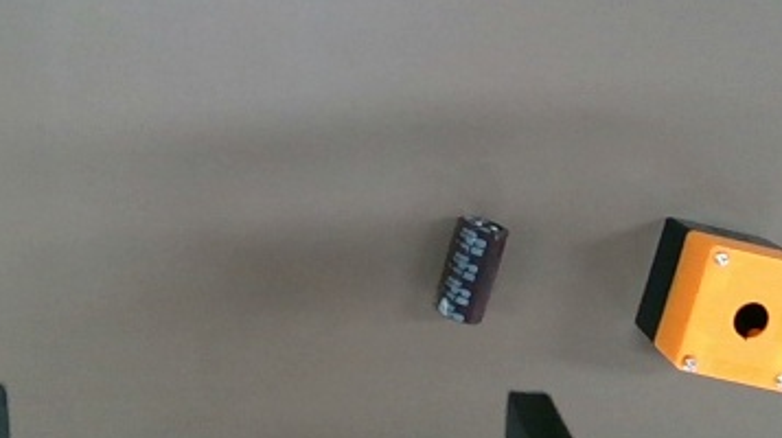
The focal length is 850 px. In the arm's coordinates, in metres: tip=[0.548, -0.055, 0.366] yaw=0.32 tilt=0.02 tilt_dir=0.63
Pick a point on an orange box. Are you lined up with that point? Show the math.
Orange box: pixel (732, 298)
Going straight down, the gripper lands at: (289, 135)
Gap right in the image ≈ 0.253 m
Gap up in the image ≈ -0.090 m
Image right, in the arm's axes = (cos(yaw), sin(yaw)) = (cos(0.32), sin(0.32)) = (0.949, 0.315)
Image up, in the arm's axes = (-sin(yaw), cos(yaw)) = (-0.315, 0.949)
Move = gap right · image right + gap up · image up = 0.253 · (0.949, 0.315) + (-0.090) · (-0.315, 0.949) = (0.268, -0.006) m
New position = tip + move = (0.548, -0.055) + (0.268, -0.006) = (0.816, -0.061) m
Length of the move = √(0.268² + (-0.006)²) = 0.268 m
Lined up (within 0.02 m)? 0.268 ≥ 0.02, so no
